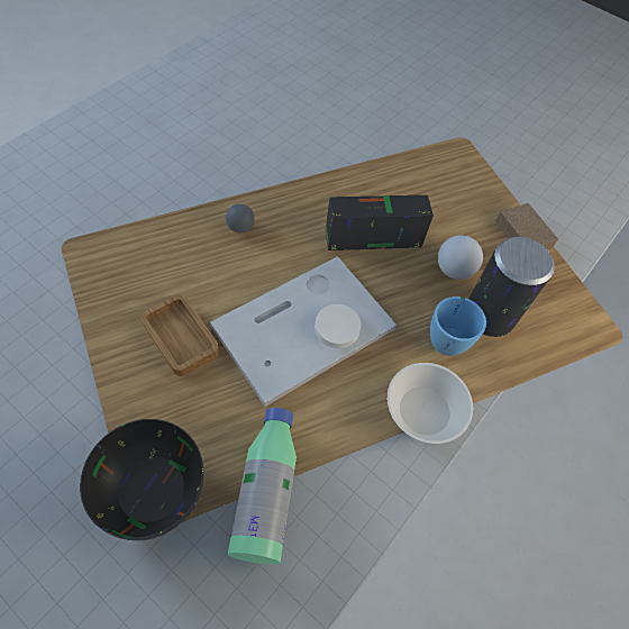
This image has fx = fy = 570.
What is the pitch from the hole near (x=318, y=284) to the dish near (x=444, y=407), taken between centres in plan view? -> roughly 8.0 inches
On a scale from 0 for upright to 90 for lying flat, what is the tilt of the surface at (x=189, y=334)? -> roughly 90°
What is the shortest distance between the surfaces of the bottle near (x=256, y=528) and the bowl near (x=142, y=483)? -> roughly 1.5 inches
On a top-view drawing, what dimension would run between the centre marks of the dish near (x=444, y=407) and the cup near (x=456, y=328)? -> roughly 4.0 inches
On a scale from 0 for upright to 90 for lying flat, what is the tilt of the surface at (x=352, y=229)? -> roughly 0°
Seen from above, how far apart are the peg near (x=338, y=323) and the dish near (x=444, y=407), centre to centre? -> roughly 5.5 inches
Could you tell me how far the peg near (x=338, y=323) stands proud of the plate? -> roughly 0.4 inches
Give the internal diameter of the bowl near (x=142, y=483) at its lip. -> roughly 4.4 inches
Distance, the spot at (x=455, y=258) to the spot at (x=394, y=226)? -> roughly 3.4 inches
